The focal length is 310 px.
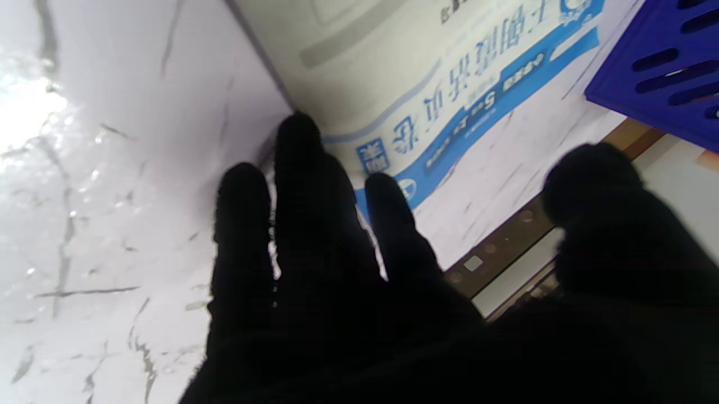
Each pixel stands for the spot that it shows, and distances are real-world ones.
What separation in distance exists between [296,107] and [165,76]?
0.139 ft

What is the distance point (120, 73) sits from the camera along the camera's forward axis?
76 mm

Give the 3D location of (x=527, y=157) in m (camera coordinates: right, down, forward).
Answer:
(0.174, -0.044, 0.300)

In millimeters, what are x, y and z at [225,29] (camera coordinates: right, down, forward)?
(-35, -48, 85)

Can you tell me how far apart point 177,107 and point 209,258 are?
2.51 inches

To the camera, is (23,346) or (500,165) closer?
(23,346)

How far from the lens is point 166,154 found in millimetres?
94

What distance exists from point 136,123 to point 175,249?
0.05 meters

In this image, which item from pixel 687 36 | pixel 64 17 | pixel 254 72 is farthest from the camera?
pixel 687 36

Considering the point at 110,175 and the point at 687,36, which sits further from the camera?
the point at 687,36

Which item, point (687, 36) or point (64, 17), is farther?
point (687, 36)

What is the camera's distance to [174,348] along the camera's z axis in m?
0.14

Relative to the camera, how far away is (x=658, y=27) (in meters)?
0.24

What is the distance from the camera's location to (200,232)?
0.12 meters

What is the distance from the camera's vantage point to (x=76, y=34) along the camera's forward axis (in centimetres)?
6.7

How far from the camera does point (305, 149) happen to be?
0.10 m

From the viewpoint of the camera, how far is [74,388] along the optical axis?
0.12m

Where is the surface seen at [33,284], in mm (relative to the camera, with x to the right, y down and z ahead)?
(-95, 24, 89)

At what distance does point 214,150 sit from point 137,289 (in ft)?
0.20

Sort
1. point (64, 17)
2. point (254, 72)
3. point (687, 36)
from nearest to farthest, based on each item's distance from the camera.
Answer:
1. point (64, 17)
2. point (254, 72)
3. point (687, 36)

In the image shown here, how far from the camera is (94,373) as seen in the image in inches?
4.76

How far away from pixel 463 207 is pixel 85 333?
255 mm
